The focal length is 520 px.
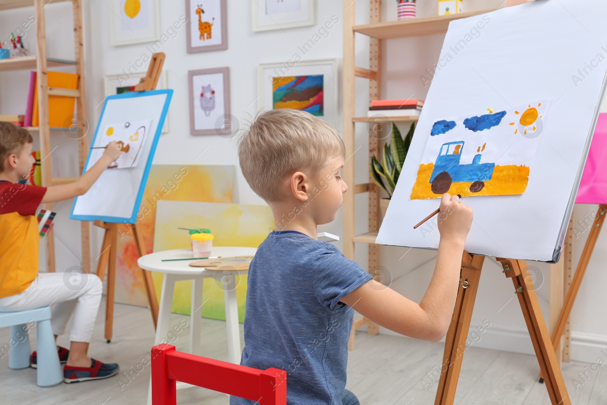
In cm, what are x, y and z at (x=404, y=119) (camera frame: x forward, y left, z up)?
(241, -47, 38)

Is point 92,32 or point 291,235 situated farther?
point 92,32

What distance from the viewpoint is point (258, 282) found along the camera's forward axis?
41.4 inches

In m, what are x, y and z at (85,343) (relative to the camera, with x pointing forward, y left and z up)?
(2.29, 0.96, -0.62)

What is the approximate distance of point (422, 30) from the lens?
2586 millimetres

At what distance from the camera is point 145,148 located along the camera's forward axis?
249 centimetres

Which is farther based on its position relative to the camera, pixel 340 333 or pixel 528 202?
pixel 528 202

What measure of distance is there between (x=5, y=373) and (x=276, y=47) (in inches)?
86.2

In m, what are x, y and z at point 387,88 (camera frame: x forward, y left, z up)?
(2.81, -0.46, 0.61)

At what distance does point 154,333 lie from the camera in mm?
2938

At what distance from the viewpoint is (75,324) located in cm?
228

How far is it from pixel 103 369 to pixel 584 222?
7.44 ft

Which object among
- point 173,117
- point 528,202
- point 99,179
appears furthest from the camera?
point 173,117

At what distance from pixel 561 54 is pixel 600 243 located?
1299 mm

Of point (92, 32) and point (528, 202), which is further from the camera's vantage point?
point (92, 32)

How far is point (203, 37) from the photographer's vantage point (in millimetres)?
3303

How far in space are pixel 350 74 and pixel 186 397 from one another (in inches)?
64.7

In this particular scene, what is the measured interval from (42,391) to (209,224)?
129cm

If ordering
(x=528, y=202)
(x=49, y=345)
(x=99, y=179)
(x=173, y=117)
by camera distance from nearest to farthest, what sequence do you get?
(x=528, y=202) → (x=49, y=345) → (x=99, y=179) → (x=173, y=117)

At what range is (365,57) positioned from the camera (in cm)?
283

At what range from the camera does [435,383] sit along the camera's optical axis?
2.19 m

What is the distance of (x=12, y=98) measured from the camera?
403cm

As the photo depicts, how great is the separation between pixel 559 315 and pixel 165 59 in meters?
2.76
